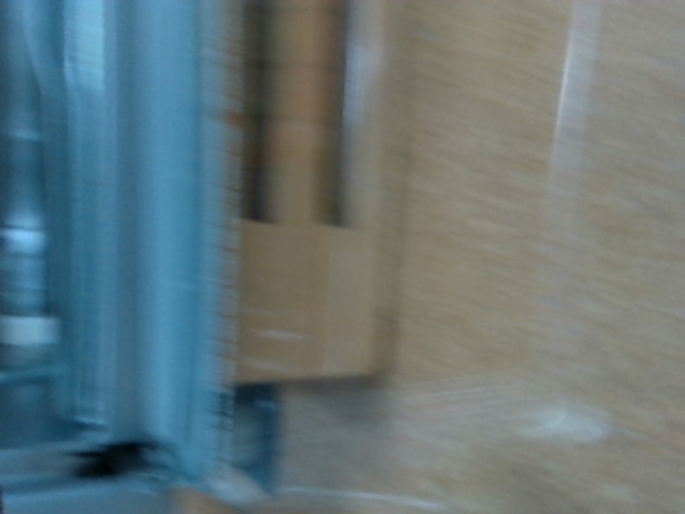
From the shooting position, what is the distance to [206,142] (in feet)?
0.493

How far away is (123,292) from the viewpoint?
6.44 inches

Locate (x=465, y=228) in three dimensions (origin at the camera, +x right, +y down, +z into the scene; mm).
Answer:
(30, -7, 174)

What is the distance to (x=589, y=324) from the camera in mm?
142

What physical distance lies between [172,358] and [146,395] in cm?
1.4

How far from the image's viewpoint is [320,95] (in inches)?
7.20

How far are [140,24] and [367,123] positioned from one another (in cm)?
6.7

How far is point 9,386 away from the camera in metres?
0.199

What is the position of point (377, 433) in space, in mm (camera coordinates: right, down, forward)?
(8, 56, 208)

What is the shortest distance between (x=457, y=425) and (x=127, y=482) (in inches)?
3.36

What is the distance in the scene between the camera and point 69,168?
0.536 ft

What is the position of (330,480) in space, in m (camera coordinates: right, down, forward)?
(-0.008, 0.079, 0.232)

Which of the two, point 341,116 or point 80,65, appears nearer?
point 80,65

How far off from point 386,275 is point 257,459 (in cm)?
11.7

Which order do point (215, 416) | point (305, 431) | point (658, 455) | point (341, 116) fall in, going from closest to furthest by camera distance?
point (658, 455), point (215, 416), point (341, 116), point (305, 431)

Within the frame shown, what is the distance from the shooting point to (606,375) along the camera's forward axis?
139 mm

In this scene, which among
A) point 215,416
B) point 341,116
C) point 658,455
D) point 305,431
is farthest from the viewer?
point 305,431

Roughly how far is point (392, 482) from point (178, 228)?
0.104 meters

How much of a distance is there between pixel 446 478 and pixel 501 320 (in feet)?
0.165

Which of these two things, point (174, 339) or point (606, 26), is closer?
point (606, 26)

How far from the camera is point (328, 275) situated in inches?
7.48

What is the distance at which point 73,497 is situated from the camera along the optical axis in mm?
154

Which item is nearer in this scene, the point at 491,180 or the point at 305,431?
the point at 491,180
